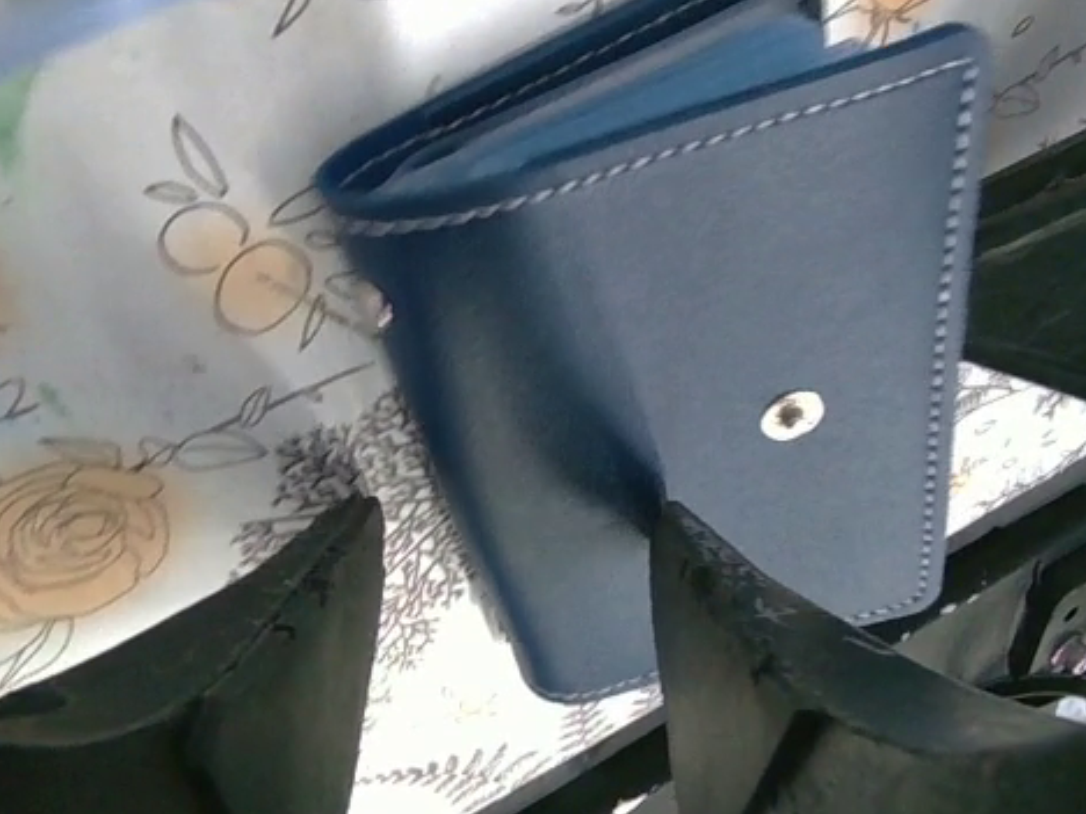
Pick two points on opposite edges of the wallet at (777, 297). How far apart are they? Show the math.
Physical size ~ 7.9 cm
Opposite edges: (426, 440), (973, 219)
Size in pixels = sqrt((973 - 426)**2 + (440 - 219)**2) = 590 px
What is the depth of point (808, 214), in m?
0.125
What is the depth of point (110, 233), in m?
0.109
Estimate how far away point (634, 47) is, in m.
0.125
